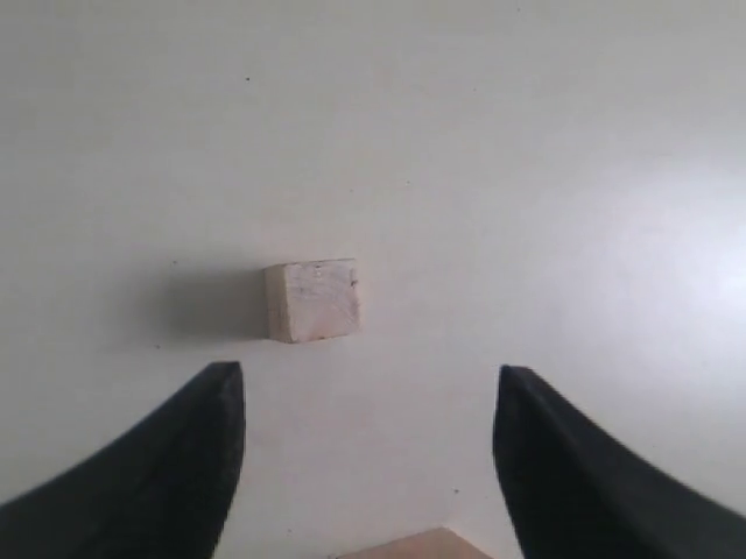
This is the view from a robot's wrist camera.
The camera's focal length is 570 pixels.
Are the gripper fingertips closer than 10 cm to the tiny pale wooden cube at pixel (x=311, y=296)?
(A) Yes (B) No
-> (B) No
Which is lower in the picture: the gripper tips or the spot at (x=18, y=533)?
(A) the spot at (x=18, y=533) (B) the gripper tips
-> (A) the spot at (x=18, y=533)
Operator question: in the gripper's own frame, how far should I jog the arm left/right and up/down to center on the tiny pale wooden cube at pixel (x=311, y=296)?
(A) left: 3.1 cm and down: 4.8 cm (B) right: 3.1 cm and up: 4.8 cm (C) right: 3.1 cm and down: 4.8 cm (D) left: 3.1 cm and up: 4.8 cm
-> (A) left: 3.1 cm and down: 4.8 cm
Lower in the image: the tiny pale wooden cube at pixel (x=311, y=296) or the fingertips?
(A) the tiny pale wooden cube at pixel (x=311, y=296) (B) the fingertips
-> (B) the fingertips
